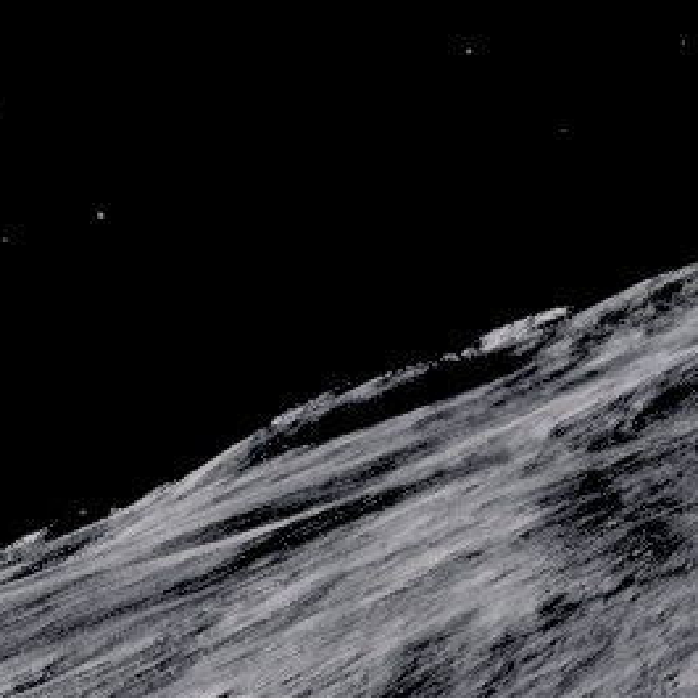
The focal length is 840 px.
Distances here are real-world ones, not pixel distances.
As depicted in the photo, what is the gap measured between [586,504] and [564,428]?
23973 millimetres

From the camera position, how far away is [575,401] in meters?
59.2

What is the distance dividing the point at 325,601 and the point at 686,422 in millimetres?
20632

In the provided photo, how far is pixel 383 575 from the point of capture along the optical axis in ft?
88.2

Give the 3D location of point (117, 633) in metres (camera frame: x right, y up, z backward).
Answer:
(-9.12, -11.64, -35.10)

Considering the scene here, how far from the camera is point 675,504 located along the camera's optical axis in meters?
22.6

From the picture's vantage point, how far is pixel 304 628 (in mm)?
24071

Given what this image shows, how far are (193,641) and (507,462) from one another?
932 inches

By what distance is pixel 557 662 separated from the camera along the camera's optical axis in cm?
1437

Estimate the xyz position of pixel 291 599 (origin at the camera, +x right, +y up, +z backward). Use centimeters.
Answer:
(-180, -858, -2872)

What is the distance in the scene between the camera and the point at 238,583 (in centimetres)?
3729

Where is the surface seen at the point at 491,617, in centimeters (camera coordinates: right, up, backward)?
(325, -607, -1839)

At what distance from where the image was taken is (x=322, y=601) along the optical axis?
26.5 meters

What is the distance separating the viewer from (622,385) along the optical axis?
185 ft

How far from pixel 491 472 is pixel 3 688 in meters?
24.3

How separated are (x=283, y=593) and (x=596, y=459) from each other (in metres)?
14.8

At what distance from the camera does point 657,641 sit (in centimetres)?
1360

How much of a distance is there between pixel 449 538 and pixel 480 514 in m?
2.76
